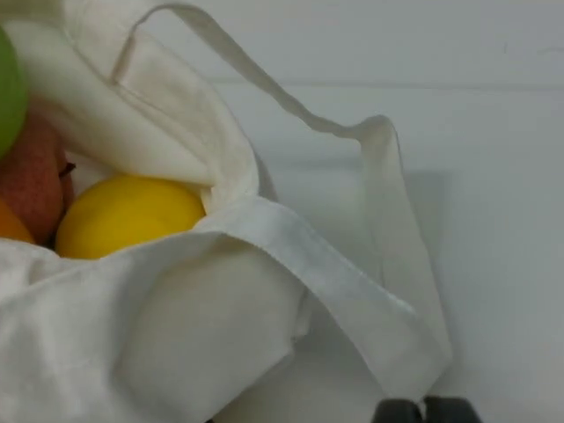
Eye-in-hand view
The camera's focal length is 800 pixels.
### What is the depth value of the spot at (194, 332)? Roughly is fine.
24 cm

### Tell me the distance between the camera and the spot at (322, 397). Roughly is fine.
32 cm

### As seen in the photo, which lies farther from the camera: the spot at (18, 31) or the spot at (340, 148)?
the spot at (340, 148)

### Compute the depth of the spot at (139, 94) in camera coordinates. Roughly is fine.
32 cm

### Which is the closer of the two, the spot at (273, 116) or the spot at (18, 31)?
the spot at (18, 31)

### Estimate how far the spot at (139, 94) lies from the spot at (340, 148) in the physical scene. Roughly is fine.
19 cm

